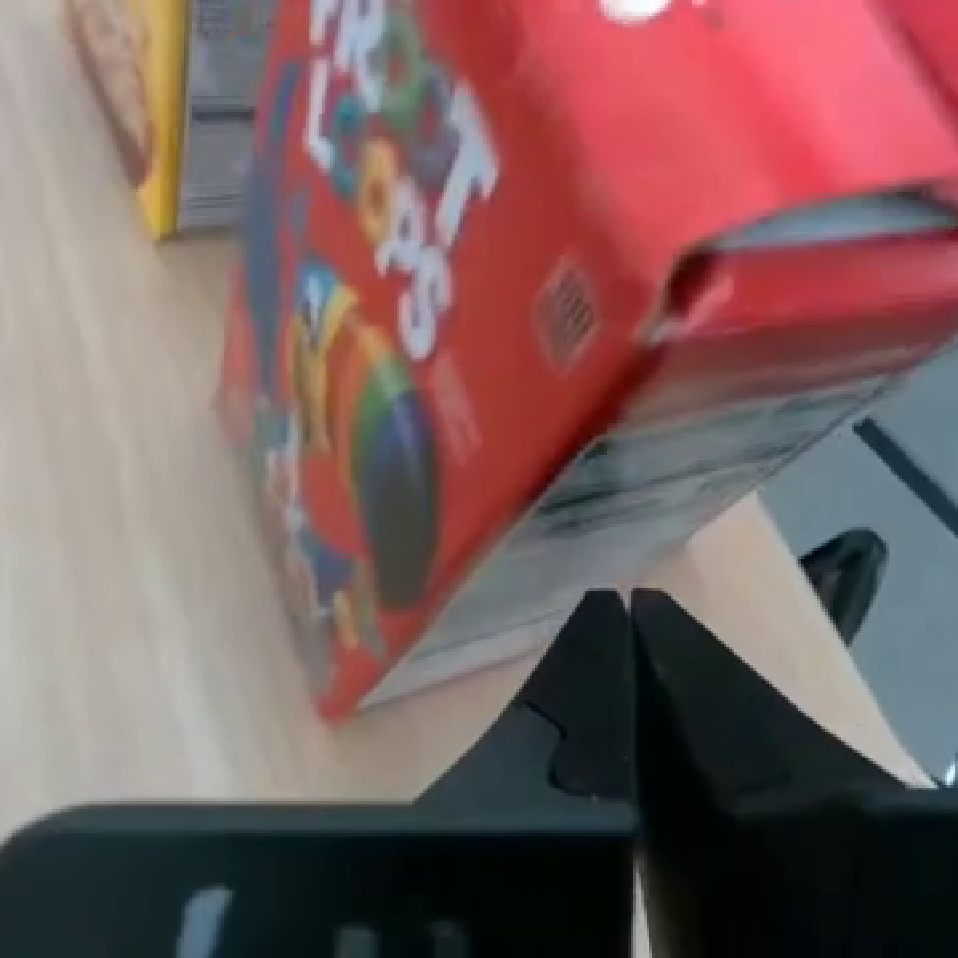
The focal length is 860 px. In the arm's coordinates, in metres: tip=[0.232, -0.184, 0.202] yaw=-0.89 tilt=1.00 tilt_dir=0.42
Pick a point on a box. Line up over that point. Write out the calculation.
Box: pixel (168, 51)
Spot straight below the gripper: (456, 759)
Offset right in the image ≈ -0.075 m
Offset up in the image ≈ 0.095 m
Image right, in the arm's axes = (cos(yaw), sin(yaw)) = (cos(-0.89), sin(-0.89)) = (0.629, -0.777)
Image up, in the arm's axes = (-sin(yaw), cos(yaw)) = (0.777, 0.629)
Move = offset right × image right + offset up × image up = -0.075 × (0.629, -0.777) + 0.095 × (0.777, 0.629) = (0.027, 0.118) m
New position = tip + move = (0.232, -0.184) + (0.027, 0.118) = (0.259, -0.066) m
Distance to move = √(0.027² + 0.118²) = 0.121 m
Lined up to begin with (within 0.02 m)? 0.121 ≥ 0.02, so no
